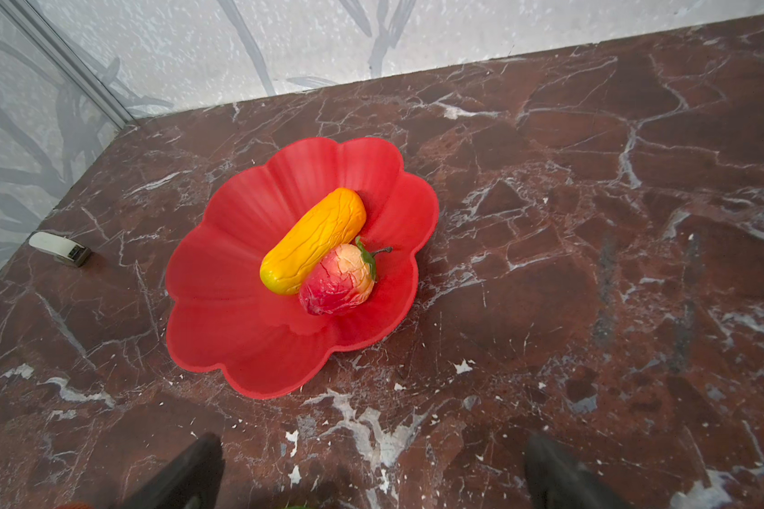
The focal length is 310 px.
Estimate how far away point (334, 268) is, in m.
0.24
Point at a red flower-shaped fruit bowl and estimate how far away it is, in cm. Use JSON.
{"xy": [244, 330], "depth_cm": 28.1}
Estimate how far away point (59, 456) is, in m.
0.28
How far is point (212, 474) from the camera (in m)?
0.09
